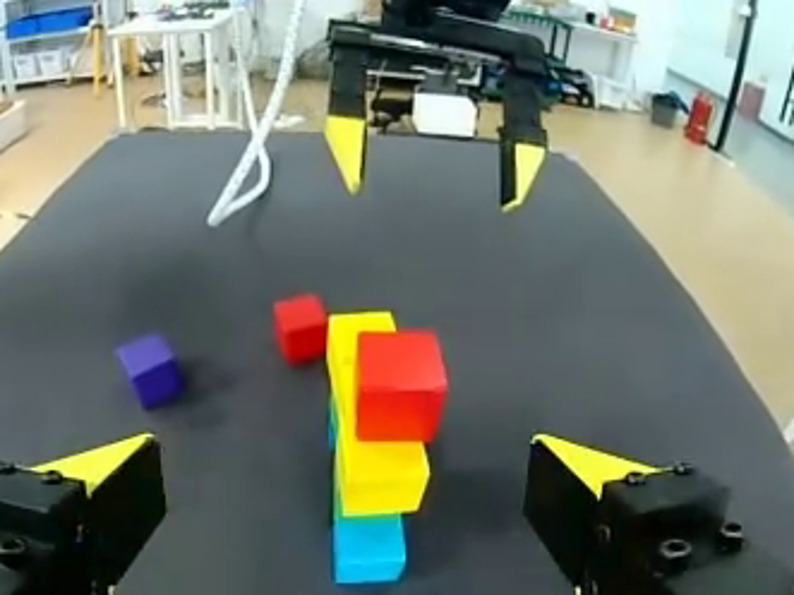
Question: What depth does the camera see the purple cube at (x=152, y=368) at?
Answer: 278 millimetres

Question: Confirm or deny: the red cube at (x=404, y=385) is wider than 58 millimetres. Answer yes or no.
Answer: no

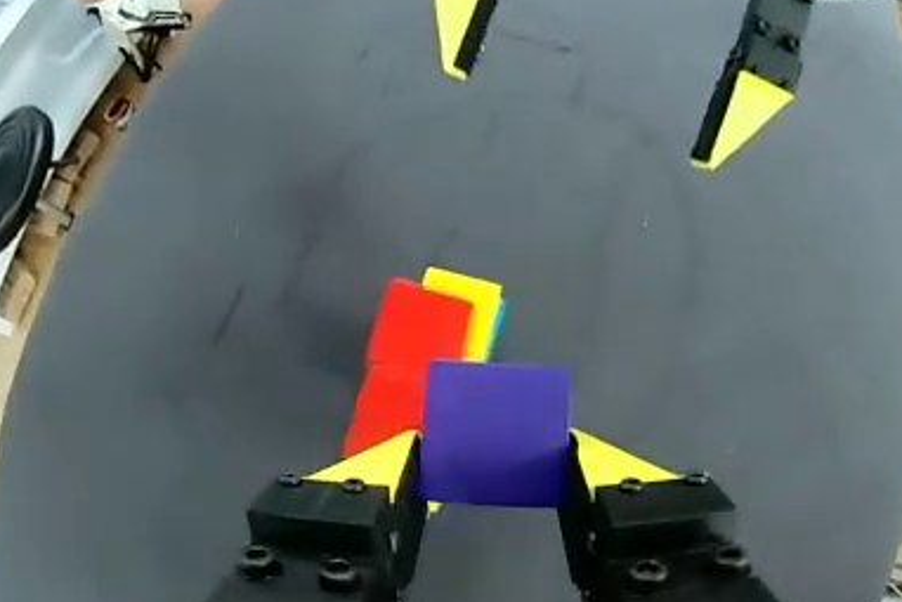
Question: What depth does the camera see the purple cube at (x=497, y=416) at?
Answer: 101 millimetres

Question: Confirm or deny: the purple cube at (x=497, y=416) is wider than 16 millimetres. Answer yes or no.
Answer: yes

